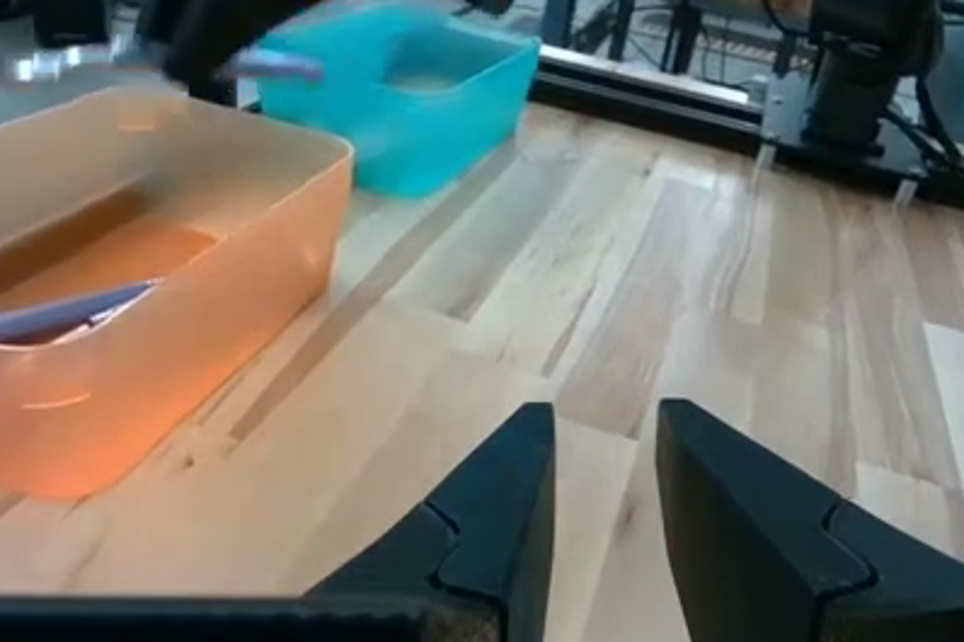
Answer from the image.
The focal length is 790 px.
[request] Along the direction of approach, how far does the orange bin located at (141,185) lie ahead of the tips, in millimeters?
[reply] 285 mm along the approach axis.
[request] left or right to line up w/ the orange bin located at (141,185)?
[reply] Left, I think.
